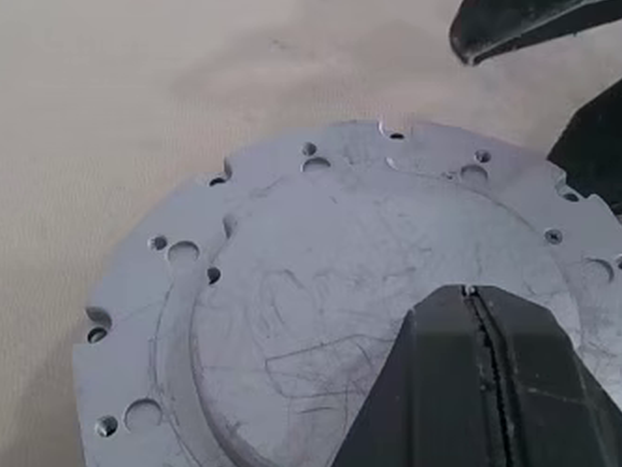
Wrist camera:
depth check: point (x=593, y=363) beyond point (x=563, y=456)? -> yep
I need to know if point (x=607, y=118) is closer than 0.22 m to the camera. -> yep
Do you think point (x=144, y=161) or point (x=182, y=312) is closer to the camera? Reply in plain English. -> Point (x=182, y=312), I think.
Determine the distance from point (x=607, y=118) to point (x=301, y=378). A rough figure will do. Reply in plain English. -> Estimated: 0.09 m.
